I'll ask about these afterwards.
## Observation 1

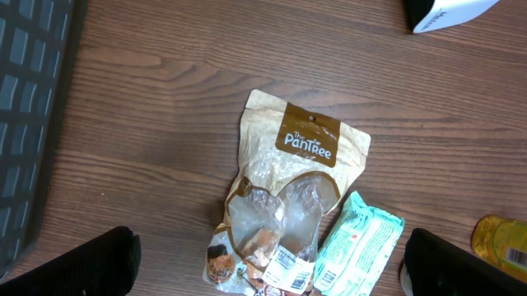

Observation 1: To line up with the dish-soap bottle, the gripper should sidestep right.
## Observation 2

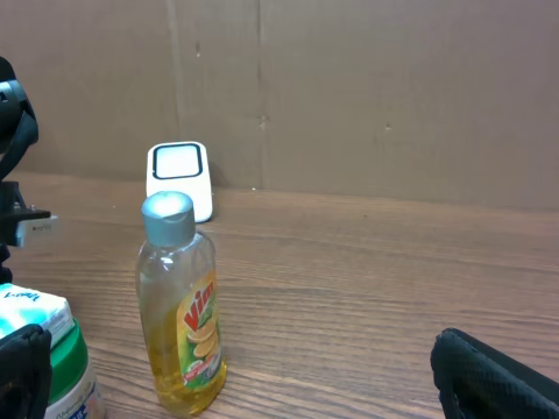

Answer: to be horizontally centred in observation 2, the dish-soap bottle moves right.
